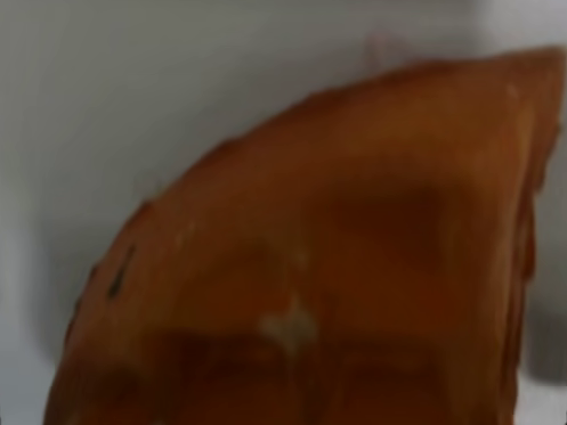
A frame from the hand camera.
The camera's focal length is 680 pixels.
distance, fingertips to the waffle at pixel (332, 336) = 3.1cm
